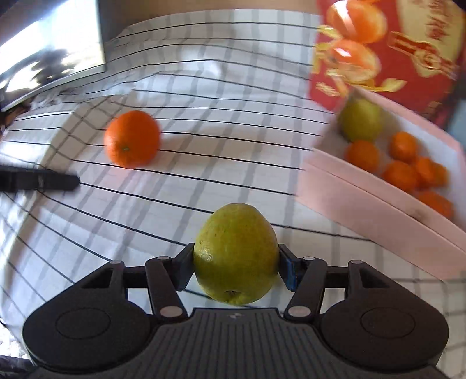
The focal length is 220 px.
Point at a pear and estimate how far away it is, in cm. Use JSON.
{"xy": [236, 252], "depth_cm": 10.1}
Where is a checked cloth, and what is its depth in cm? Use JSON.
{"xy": [221, 122], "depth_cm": 30.4}
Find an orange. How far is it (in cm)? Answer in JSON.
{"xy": [132, 138], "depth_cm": 21.1}
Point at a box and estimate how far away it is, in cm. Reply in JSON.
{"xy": [375, 213], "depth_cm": 15.3}
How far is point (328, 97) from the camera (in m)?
0.310
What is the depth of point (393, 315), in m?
0.045
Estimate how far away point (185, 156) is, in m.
0.259
